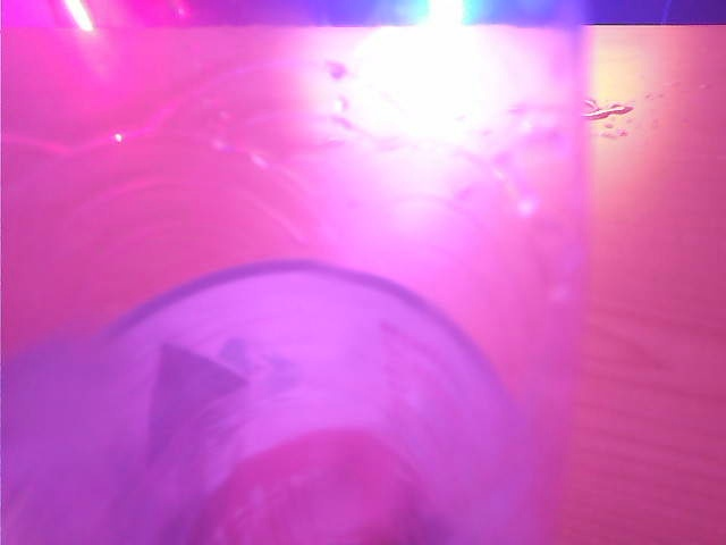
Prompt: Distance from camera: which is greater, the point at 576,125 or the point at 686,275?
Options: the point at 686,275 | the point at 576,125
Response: the point at 576,125

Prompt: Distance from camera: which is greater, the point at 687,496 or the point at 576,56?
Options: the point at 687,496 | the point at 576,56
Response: the point at 576,56

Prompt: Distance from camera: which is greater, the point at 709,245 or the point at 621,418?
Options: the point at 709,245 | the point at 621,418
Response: the point at 709,245

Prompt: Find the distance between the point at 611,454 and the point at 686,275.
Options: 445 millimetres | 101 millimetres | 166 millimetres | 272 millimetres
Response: 101 millimetres

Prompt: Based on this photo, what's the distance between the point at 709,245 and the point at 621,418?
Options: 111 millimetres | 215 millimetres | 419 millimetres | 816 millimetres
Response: 111 millimetres

